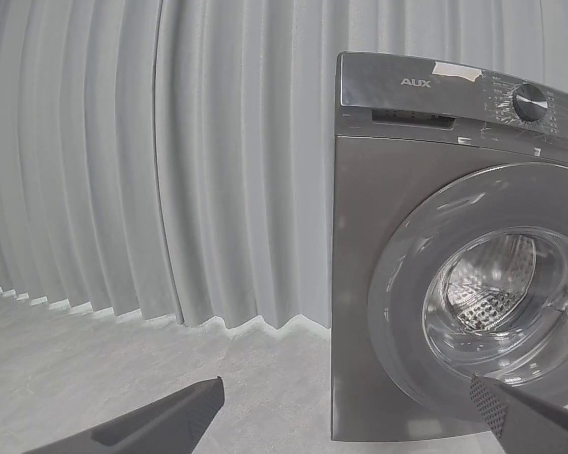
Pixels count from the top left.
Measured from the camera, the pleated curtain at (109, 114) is 37.5 inches away.
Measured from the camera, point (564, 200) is 10.9 inches away.
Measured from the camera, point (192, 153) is 38.3 inches away.
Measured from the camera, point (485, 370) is 15.5 inches away.
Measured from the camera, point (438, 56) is 27.9 inches away.
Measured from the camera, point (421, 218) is 13.3 inches away.
